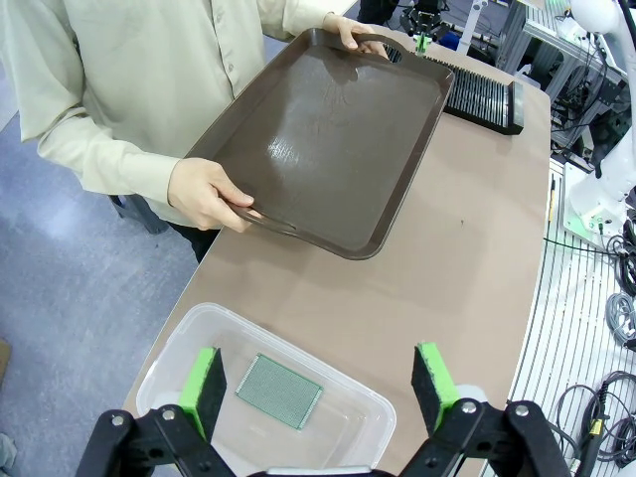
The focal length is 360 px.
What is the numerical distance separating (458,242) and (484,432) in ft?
1.947

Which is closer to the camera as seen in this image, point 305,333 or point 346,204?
point 346,204

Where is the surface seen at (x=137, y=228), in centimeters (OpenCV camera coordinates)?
(-88.1, -7.5, 160.2)

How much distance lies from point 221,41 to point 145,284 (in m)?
1.287

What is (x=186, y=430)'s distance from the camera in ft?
0.310

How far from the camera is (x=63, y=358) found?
1322 mm

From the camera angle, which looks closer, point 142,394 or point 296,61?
point 142,394

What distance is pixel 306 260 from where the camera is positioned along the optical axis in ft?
2.045

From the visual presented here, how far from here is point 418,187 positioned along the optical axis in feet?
2.267

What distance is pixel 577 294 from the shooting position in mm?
742

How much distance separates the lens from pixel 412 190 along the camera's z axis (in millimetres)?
687

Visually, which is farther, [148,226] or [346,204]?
[148,226]

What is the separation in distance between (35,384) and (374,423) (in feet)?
5.551

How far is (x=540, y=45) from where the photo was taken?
163.1cm

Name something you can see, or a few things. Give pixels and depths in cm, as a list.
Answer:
- box [190,343]: 50.3 cm

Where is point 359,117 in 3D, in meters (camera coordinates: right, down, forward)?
(0.062, -0.190, 0.518)

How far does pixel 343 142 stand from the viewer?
50.0 centimetres

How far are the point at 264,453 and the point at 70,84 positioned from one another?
0.629m
